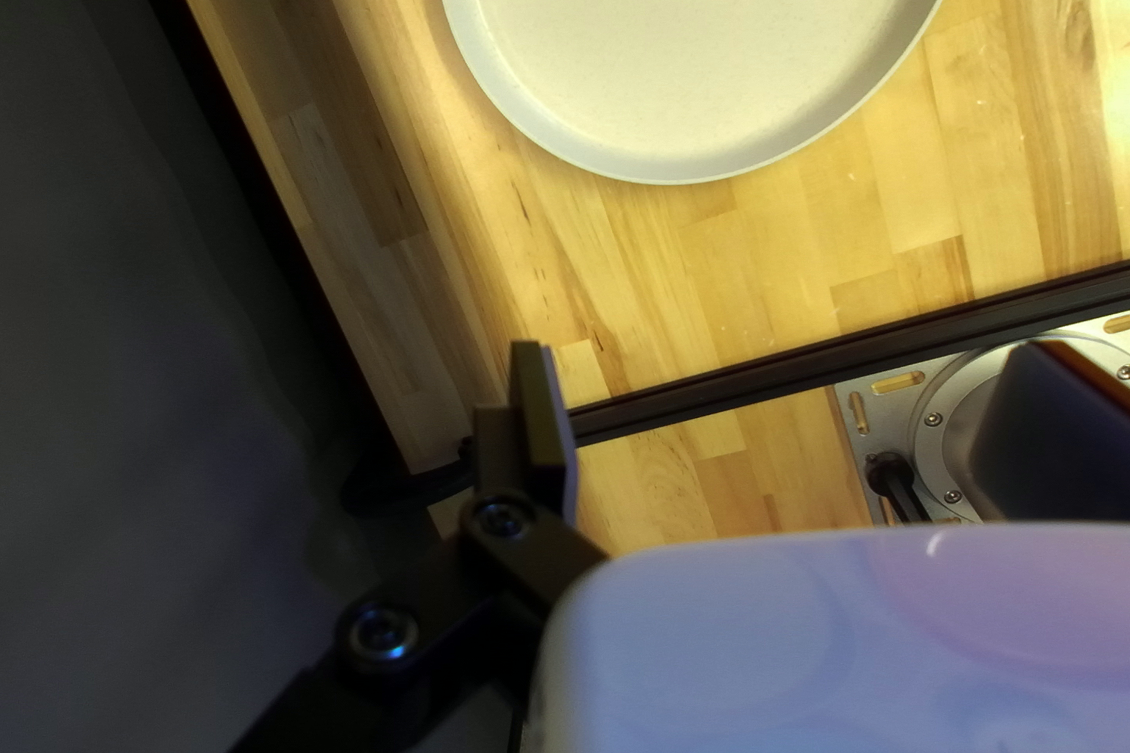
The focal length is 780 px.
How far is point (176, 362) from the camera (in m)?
0.523
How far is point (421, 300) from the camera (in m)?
0.504
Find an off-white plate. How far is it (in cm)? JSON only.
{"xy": [672, 68], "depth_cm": 41.7}
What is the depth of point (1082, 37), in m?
0.378
